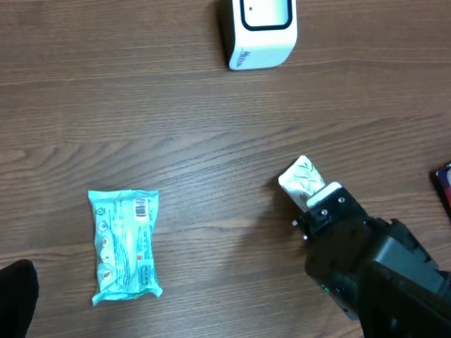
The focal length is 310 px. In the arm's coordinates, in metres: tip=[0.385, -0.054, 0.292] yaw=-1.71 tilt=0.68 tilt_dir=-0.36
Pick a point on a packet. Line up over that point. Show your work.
Packet: at (125, 207)
Where the gripper would land: (148, 245)
Offset right in the picture ≈ -0.030 m
Offset up in the picture ≈ 0.044 m
Picture right, in the arm's axes = (cos(yaw), sin(yaw)) = (cos(-1.71), sin(-1.71)) = (-0.139, -0.990)
Picture up, in the arm's axes = (-sin(yaw), cos(yaw)) = (0.990, -0.139)
Move = offset right × picture right + offset up × picture up = -0.030 × (-0.139, -0.990) + 0.044 × (0.990, -0.139) = (0.048, 0.024) m
Goal = tip + move = (0.385, -0.054) + (0.048, 0.024) = (0.433, -0.030) m
Length of the move = √(0.048² + 0.024²) = 0.054 m
Lined up already (within 0.02 m)? 0.054 ≥ 0.02, so no
